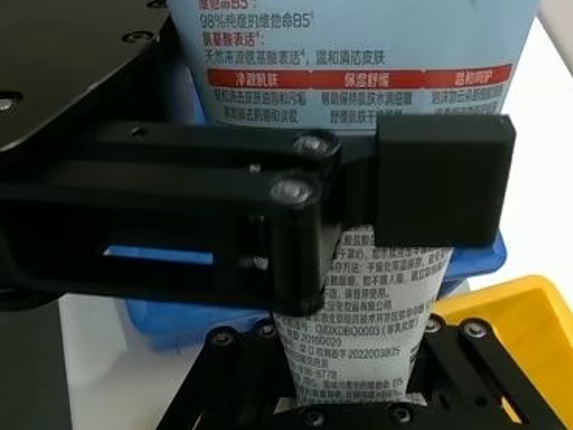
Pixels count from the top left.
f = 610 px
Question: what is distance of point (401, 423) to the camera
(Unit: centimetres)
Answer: 11.9 centimetres.

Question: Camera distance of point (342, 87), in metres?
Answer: 0.096 metres.

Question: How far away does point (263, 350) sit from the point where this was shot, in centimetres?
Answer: 14.7 centimetres.

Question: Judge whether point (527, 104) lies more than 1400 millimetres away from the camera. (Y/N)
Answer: N.

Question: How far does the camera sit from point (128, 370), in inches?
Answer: 15.5 inches.

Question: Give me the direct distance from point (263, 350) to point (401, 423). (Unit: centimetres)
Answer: 4.1 centimetres.

